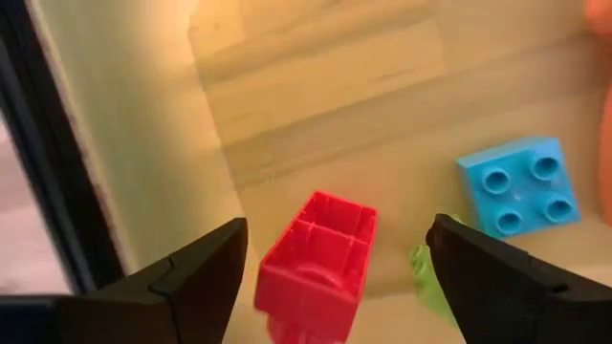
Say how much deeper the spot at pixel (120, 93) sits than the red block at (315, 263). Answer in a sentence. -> The depth gap between the red block at (315, 263) and the farther spot at pixel (120, 93) is 62 mm.
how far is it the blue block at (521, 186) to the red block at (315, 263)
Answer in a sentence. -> The Euclidean distance from the blue block at (521, 186) to the red block at (315, 263) measures 80 mm.
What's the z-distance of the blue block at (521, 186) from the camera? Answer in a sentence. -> The camera sees the blue block at (521, 186) at a depth of 112 mm.
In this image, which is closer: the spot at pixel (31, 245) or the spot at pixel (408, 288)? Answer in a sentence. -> Of the spot at pixel (31, 245) and the spot at pixel (408, 288), nearest the camera position is the spot at pixel (408, 288).
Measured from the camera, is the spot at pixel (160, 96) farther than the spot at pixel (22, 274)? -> No
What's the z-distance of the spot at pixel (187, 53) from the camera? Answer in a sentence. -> The distance from the camera to the spot at pixel (187, 53) is 157 mm.
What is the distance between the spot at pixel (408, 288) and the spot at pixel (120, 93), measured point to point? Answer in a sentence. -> Between the spot at pixel (408, 288) and the spot at pixel (120, 93), the distance is 185 mm.
